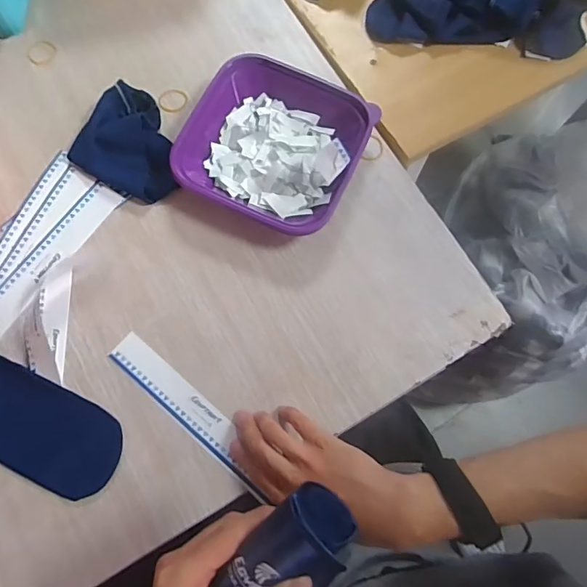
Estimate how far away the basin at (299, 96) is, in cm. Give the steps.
Endpoints: (194, 107), (350, 180)
Physical span ≈ 18.9 cm
Span in the image = √((350 − 194)² + (180 − 107)²) = 172 px
Focal length ≈ 460 px
Depth = focal length × physical span ÷ span in the image = 460 × 18.9 ÷ 172 = 50.5 cm
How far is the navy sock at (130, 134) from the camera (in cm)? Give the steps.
Endpoints: (82, 128), (178, 187)
Physical span ≈ 12.6 cm
Span in the image = √((178 − 82)² + (187 − 128)²) = 113 px
Depth = focal length × physical span ÷ span in the image = 460 × 12.6 ÷ 113 = 51.3 cm
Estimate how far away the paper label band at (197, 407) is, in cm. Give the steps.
Endpoints: (109, 353), (265, 501)
Physical span ≈ 21.1 cm
Span in the image = √((265 − 109)² + (501 − 353)²) = 215 px
Depth = focal length × physical span ÷ span in the image = 460 × 21.1 ÷ 215 = 45.1 cm
